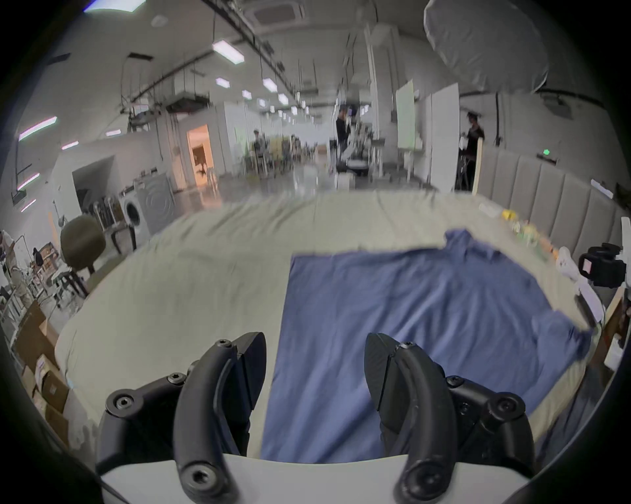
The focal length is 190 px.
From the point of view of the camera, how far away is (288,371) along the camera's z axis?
0.228 m

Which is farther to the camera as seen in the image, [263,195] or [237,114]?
[237,114]

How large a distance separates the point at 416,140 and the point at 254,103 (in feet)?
19.765

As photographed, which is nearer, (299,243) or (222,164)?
(299,243)

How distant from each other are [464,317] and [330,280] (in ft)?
0.918

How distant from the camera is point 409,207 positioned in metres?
0.735

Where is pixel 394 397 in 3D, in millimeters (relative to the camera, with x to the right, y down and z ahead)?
(36, 65, 63)

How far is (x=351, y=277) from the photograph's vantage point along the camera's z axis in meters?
0.389

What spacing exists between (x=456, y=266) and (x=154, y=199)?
2.842 meters

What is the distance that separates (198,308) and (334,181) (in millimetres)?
3807

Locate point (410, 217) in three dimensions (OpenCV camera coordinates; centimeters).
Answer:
(35.7, -13.2, 63.8)

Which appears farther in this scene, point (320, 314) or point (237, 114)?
point (237, 114)

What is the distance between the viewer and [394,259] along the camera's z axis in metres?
0.418

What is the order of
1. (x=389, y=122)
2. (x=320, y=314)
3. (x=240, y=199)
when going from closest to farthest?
1. (x=320, y=314)
2. (x=240, y=199)
3. (x=389, y=122)

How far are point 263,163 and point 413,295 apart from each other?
5.862 metres

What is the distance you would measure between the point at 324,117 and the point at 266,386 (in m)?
7.729

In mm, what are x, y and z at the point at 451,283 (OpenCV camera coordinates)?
(296, 68, 338)

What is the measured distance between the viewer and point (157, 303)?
344 millimetres

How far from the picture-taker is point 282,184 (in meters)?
3.991

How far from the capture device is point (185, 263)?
486mm

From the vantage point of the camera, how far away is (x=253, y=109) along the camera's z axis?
545.2cm

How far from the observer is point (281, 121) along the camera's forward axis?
586.5 cm

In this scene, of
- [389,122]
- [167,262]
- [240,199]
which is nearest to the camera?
[167,262]
